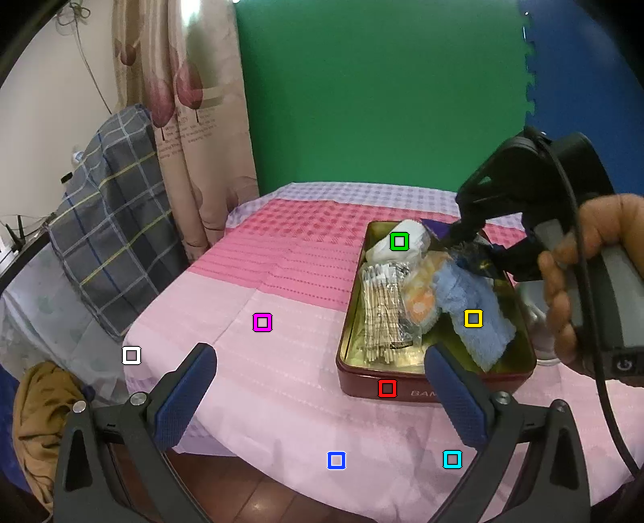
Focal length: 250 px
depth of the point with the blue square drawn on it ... 15.9 centimetres
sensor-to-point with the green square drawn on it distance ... 28.8 centimetres
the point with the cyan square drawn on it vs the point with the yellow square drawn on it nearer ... The point with the cyan square drawn on it
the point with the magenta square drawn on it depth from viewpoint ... 29.3 centimetres
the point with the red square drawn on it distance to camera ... 18.0 centimetres
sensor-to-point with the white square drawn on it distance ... 29.6 centimetres
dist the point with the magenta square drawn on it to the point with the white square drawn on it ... 24.2 centimetres
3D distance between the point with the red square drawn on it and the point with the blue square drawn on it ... 7.5 centimetres
